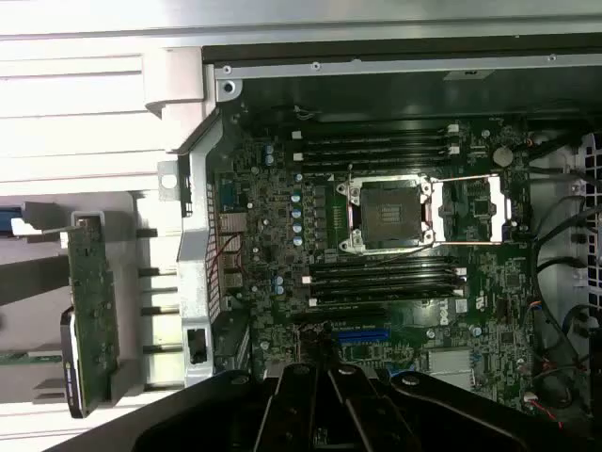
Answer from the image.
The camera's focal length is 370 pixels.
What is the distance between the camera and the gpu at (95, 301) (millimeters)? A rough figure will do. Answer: Roughly 318 millimeters
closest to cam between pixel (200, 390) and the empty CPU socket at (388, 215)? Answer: Pixel (200, 390)
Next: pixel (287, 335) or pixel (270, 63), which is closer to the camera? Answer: Pixel (270, 63)
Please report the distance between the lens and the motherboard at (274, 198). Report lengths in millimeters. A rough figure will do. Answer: Roughly 357 millimeters
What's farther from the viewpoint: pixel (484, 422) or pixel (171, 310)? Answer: Pixel (171, 310)
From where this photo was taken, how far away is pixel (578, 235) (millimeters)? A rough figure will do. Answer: Roughly 376 millimeters
